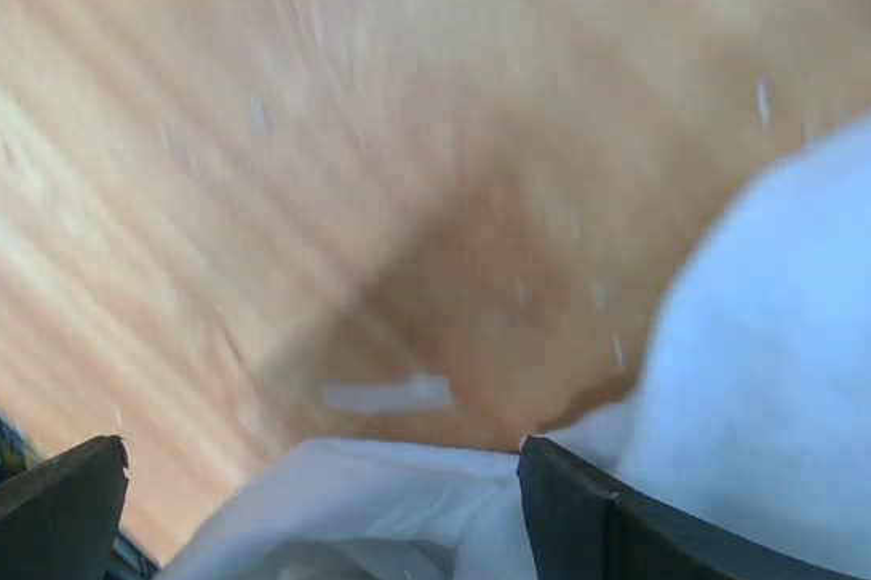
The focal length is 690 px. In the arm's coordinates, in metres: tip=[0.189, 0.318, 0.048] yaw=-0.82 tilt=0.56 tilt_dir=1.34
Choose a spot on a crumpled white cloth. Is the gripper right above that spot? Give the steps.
Crumpled white cloth: at (795, 302)
Spot straight below the gripper: (362, 393)
Gap right in the image ~ 0.087 m
Gap up in the image ~ 0.038 m
Image right, in the arm's axes = (cos(yaw), sin(yaw)) = (cos(-0.82), sin(-0.82)) = (0.682, -0.731)
Image up, in the arm's axes = (-sin(yaw), cos(yaw)) = (0.731, 0.682)
Move = gap right * image right + gap up * image up = 0.087 * (0.682, -0.731) + 0.038 * (0.731, 0.682) = (0.087, -0.038) m
New position = tip + move = (0.189, 0.318) + (0.087, -0.038) = (0.276, 0.280) m
Length of the move = sqrt(0.087**2 + (-0.038)**2) = 0.095 m
Lined up (within 0.02 m)? 0.095 >= 0.02, so no
